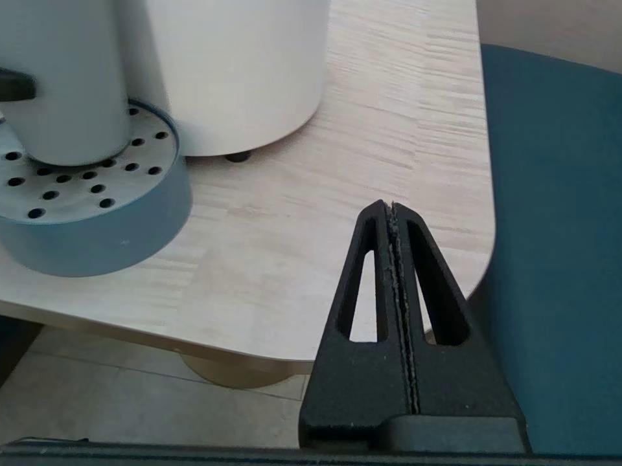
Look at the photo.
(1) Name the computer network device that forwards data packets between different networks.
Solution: A router
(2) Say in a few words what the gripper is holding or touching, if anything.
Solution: Nothing, as far as can be seen
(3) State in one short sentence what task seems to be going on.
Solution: The gripper seems to be positioned over a table near a cylindrical appliance, but the exact task isn't clear.
(4) Depth reading at the spot at (614, 259), in m?
Solution: I'd say 0.666 metres.
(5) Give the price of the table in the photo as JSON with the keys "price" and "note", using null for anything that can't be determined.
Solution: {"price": null, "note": "The photo can't show what the table cost."}
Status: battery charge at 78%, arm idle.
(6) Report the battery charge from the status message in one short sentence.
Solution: The battery charge is at 78%.
